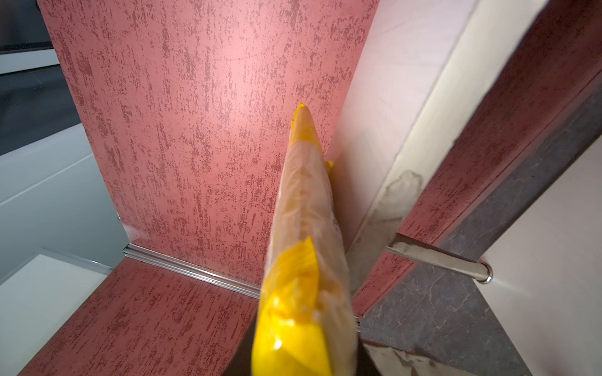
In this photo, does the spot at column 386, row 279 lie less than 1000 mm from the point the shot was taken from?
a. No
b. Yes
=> b
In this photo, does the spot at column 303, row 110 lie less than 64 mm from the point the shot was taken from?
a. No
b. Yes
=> a
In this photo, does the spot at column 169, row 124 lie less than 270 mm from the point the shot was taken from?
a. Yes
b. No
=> b
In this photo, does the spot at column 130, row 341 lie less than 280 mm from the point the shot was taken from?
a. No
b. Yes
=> a
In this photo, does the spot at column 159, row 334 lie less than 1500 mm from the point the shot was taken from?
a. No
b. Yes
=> b
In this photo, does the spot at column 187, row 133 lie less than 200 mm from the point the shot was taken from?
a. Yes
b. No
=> b
